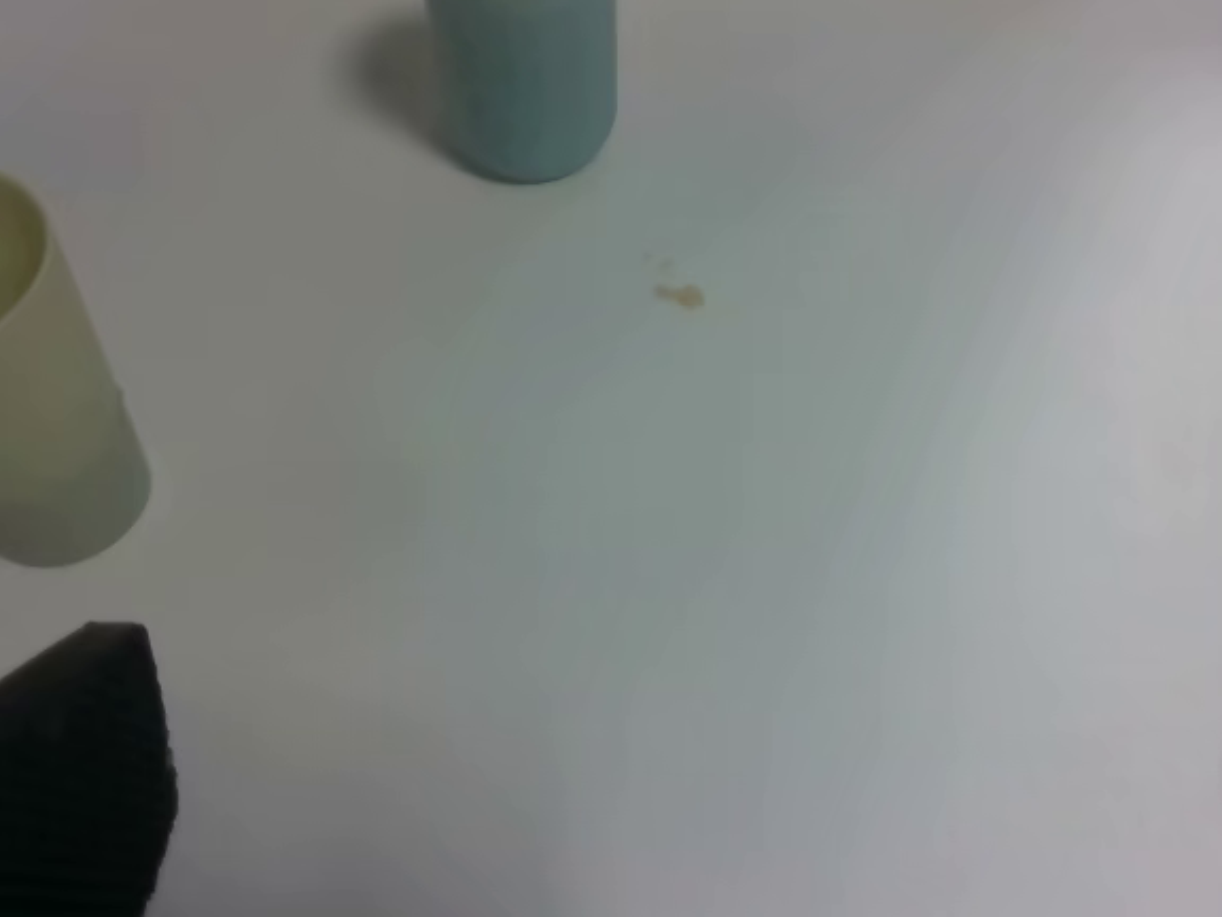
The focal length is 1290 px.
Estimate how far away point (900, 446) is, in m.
0.43
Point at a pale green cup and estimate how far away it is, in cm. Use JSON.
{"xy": [49, 410], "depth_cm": 34.2}
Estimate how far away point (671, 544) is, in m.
0.40
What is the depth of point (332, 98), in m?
0.52
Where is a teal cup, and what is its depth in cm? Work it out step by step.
Pixel: (516, 30)
Edges: (433, 41), (616, 41)
Apparent size = 616 - 433 = 183 px
True size ≈ 6.4 cm
Depth = focal length * true size / apparent size = 1290 * 6.4 / 183 = 45.1 cm
